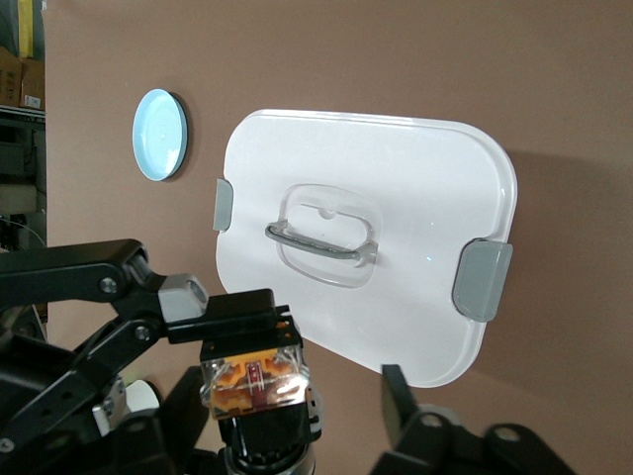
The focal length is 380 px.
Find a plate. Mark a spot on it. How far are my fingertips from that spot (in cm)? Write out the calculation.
Where the fingertips would meet: at (293, 378), depth ≈ 16.4 cm
Plate: at (159, 129), depth ≈ 80.3 cm
Forward = object depth - fingertip depth = 80.3 - 16.4 = 63.9 cm
Right of the fingertips ≈ -32.5 cm
Down from the fingertips ≈ -29.2 cm
Straight-line distance = √(forward² + right² + down²) = √(63.9² + (-32.5)² + (-29.2)²) = 77.4 cm
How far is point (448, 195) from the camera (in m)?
0.31
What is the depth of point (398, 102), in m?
0.49
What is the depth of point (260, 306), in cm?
14.2
